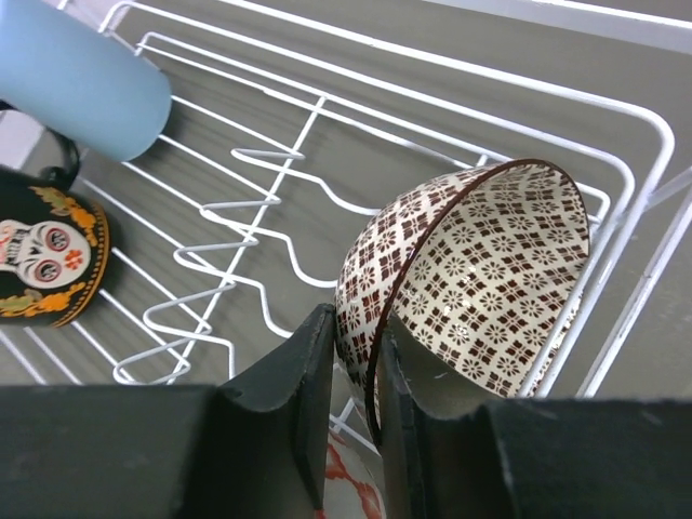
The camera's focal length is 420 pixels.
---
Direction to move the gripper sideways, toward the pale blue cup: left.
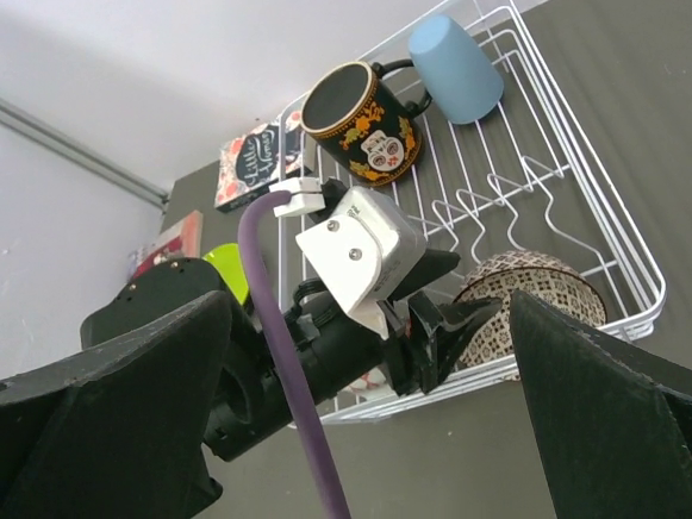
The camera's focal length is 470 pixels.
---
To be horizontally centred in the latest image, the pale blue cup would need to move left.
